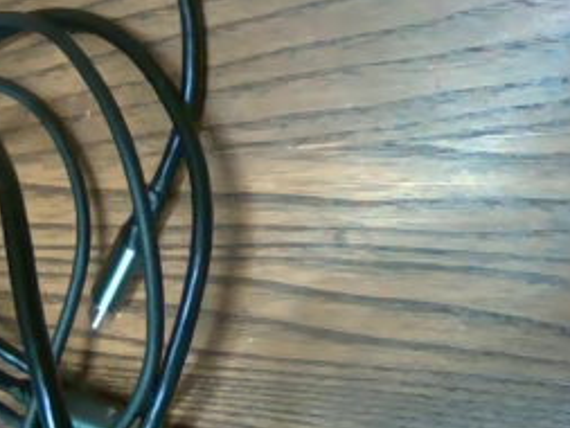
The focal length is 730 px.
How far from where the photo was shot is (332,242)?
17.7cm

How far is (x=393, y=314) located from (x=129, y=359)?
0.254 feet

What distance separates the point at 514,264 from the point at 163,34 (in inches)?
4.08

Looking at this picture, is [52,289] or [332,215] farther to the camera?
[52,289]

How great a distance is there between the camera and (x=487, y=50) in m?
0.16

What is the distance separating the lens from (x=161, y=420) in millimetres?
186

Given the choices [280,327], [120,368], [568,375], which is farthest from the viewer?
[120,368]

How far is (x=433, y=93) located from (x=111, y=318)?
0.11 meters

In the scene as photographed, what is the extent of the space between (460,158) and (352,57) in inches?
1.34

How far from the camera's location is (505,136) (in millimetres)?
160

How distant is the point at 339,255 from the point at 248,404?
47 mm

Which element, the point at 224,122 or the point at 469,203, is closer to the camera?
the point at 469,203

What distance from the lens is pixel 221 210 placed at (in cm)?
18.8

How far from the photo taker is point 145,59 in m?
0.19

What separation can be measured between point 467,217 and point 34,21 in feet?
0.41

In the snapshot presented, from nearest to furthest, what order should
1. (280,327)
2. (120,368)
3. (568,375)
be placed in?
1. (568,375)
2. (280,327)
3. (120,368)

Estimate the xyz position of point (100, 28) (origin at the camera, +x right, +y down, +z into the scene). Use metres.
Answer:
(-0.049, -0.049, 0.196)

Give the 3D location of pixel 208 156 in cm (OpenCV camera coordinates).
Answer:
(-2.0, -1.4, 18.8)

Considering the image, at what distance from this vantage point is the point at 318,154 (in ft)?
0.58

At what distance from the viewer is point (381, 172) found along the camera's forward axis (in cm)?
17.1

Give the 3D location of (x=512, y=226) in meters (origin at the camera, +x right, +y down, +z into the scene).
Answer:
(0.049, 0.003, 0.160)

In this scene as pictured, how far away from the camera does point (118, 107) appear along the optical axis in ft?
0.65

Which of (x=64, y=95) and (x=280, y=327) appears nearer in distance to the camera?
(x=280, y=327)
